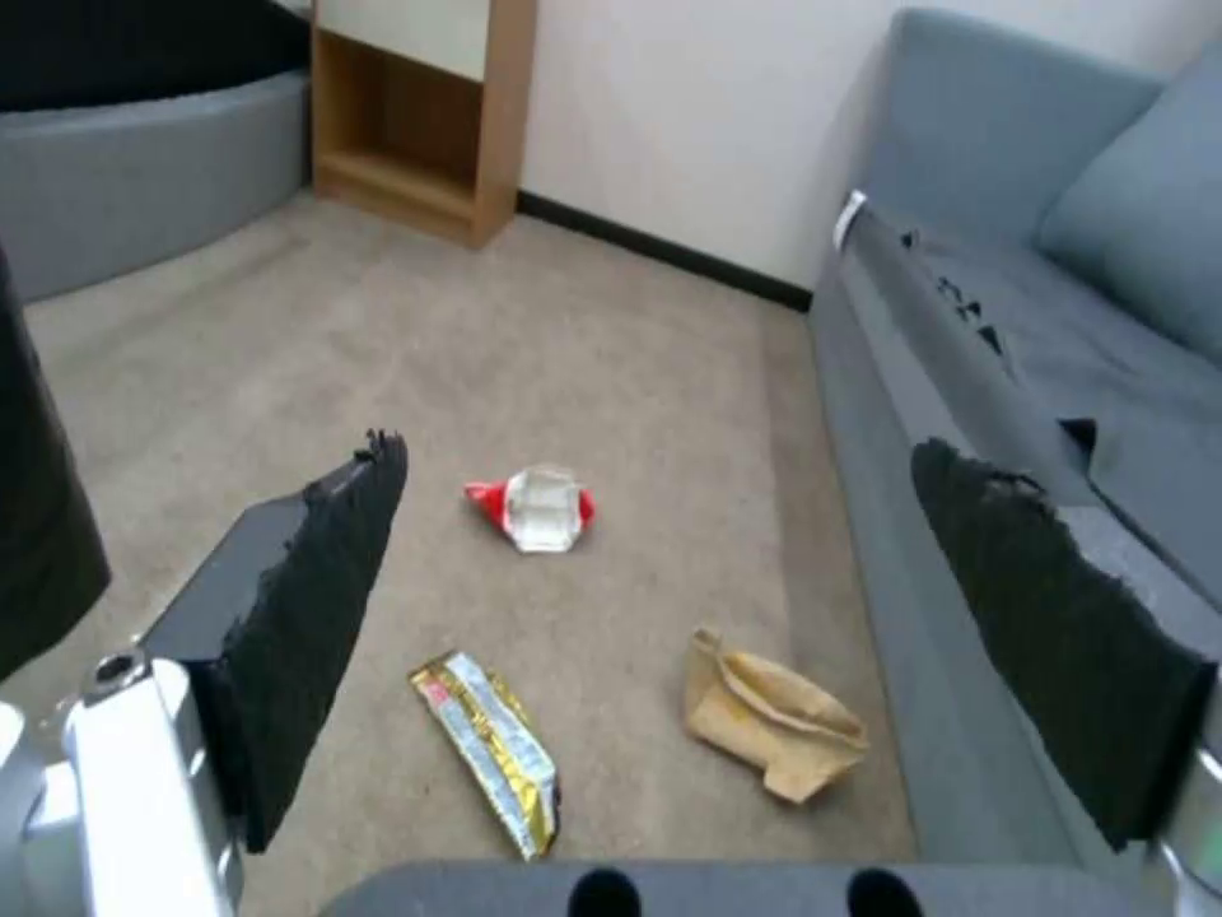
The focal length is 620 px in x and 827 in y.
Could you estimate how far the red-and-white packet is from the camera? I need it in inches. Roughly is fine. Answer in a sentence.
The image puts the red-and-white packet at a depth of 30 in.
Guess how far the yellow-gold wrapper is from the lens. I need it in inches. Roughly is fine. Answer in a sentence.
The range from the camera to the yellow-gold wrapper is 21 in.
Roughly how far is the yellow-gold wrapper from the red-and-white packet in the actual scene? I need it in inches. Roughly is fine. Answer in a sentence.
The yellow-gold wrapper and the red-and-white packet are 10 in apart.
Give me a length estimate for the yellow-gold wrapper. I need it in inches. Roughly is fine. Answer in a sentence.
The longest visible dimension of the yellow-gold wrapper is 7 in.
